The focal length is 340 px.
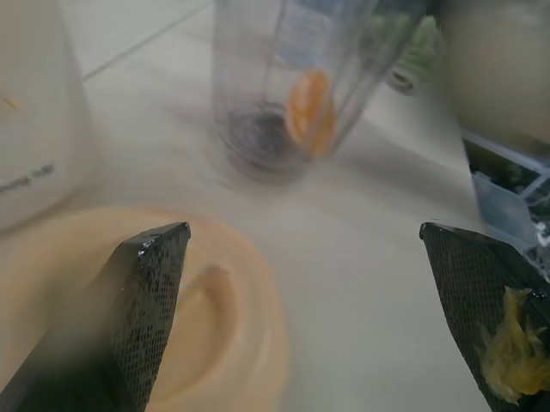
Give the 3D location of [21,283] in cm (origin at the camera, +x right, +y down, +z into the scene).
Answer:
(-11.5, 3.5, 15.3)

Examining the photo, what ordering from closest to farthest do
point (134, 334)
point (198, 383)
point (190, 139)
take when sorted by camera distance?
point (134, 334) → point (198, 383) → point (190, 139)

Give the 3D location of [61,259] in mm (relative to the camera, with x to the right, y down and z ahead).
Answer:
(-105, 25, 165)

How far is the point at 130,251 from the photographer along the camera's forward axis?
70 mm

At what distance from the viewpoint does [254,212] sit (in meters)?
0.249

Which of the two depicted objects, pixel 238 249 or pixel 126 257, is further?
pixel 238 249

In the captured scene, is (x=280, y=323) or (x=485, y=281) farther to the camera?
(x=280, y=323)

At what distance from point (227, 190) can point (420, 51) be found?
0.395m

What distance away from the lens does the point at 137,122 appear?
0.910ft

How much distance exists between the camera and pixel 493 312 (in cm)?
6.6

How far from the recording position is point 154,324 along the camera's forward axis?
0.072 metres

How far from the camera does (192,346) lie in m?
0.160

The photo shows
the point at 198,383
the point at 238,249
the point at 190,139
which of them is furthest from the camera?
the point at 190,139

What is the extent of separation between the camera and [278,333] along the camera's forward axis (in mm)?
177

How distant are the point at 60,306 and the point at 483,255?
0.166 meters

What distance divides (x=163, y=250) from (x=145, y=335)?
0.019 m

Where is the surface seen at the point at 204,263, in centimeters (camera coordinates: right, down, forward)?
(-3.9, 3.1, 19.0)

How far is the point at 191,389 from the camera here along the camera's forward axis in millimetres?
144

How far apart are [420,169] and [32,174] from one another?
1.074 ft

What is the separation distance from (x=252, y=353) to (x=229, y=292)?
34 mm

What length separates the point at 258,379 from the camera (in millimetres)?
158

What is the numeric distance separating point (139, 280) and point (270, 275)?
0.463 feet
